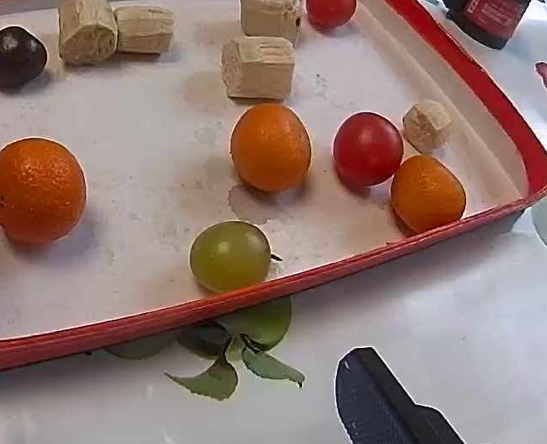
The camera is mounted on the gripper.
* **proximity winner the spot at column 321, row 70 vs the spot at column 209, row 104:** the spot at column 209, row 104
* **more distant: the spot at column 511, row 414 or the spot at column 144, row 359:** the spot at column 511, row 414
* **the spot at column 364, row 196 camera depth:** 0.239 m
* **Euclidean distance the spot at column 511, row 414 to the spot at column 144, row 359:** 0.156 m
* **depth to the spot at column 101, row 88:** 0.228 m
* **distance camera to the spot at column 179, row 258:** 0.191 m
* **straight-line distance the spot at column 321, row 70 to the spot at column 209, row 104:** 0.078 m
